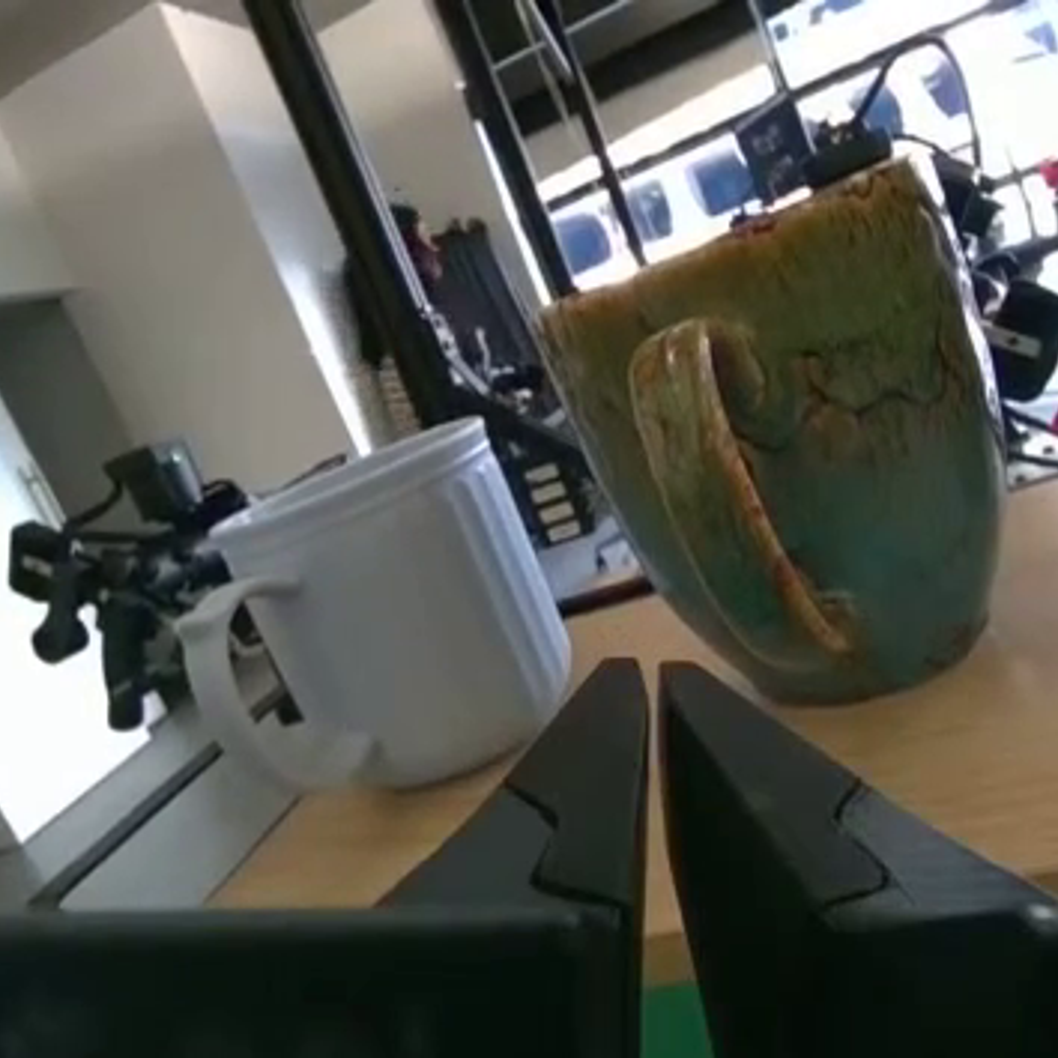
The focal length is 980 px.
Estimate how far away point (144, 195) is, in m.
4.72
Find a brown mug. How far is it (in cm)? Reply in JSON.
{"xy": [793, 419], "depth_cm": 20.3}
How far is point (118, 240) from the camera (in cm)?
478.9
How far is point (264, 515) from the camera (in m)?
0.25
